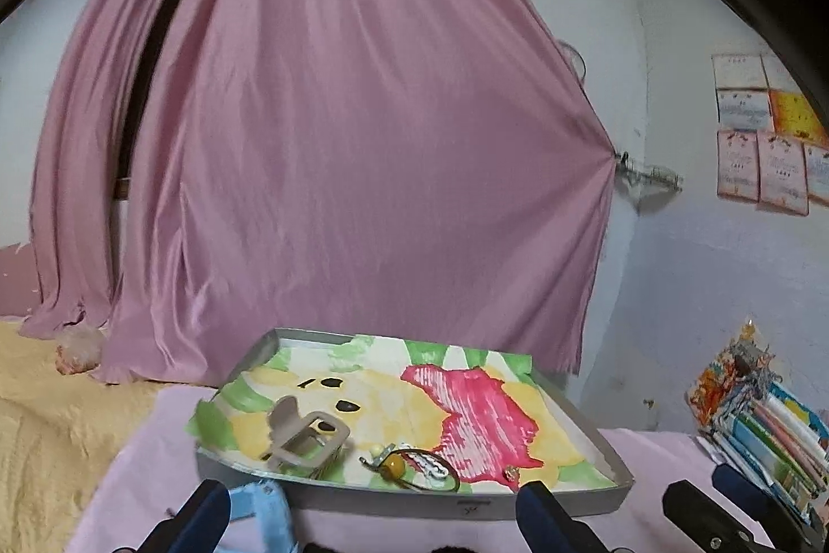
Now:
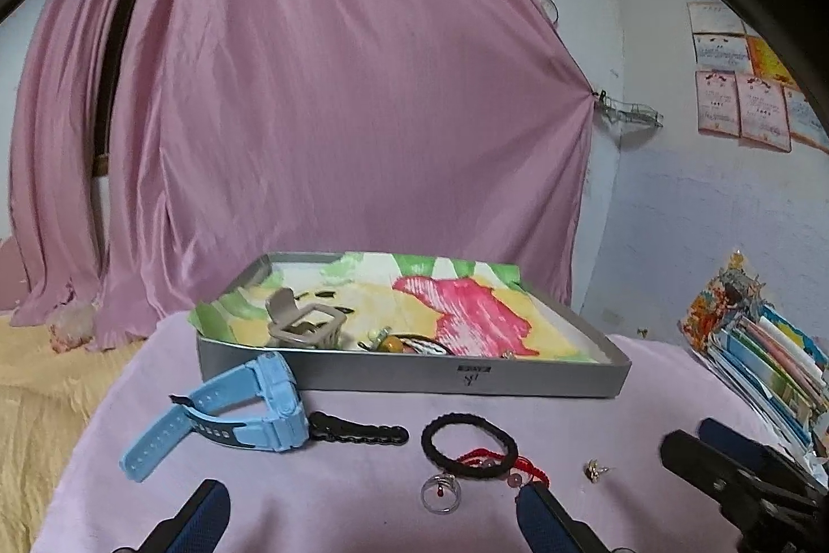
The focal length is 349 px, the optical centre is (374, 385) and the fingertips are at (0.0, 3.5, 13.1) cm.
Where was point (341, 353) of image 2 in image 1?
[340, 487]
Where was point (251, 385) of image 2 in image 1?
[248, 505]
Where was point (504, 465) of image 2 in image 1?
out of view
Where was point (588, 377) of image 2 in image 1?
[589, 502]
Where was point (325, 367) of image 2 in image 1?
[323, 494]
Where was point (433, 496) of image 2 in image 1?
out of view
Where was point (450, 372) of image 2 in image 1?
[450, 505]
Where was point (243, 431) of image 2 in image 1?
out of view
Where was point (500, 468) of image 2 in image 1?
out of view
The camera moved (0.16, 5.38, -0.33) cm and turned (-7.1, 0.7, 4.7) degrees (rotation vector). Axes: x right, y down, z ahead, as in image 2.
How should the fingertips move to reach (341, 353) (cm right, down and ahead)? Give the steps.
In image 1: (340, 487)
Lens distortion: small
Corrected for the turn = (340, 487) rotated by (7.1, -0.7, -4.7) degrees = (343, 444)
Shift in y = 444 − 353 = 91 px
Pixels from centre = 444 − 385 = 59 px
Depth = (focal length × move down − pixels from centre × move ahead) / shift = (349 × 5.38 − 59 × (-0.33)) / 91 = (1877.62 − (-19.47)) / 91 = 1897.09 / 91 = 20.8 cm
Right of the camera = (x − centre x) × depth / focal length = (341 − 374) × 20.8 / 349 = -2.0 cm
Down from the camera = (y − centre y) × depth / focal length = (353 − 385) × 20.8 / 349 = -1.9 cm
Offset = (right, down, depth) − fingertips = (-2.0, -1.9, 20.8) − (0.0, 3.5, 13.1) = (-2.0, -5.4, 7.7) cm
Between the fingers? no
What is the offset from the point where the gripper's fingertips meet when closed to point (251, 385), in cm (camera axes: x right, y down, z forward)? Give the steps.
In image 1: (248, 505)
Lens distortion: too large to triangulate
Depth ≈ 19.7 cm
Right of the camera ≈ -7.3 cm
Down from the camera ≈ 0.0 cm
Offset = (right, down, depth) − fingertips = (-7.3, 0.0, 19.7) − (0.0, 3.5, 13.1) = (-7.3, -3.5, 6.6) cm
Between the fingers? no
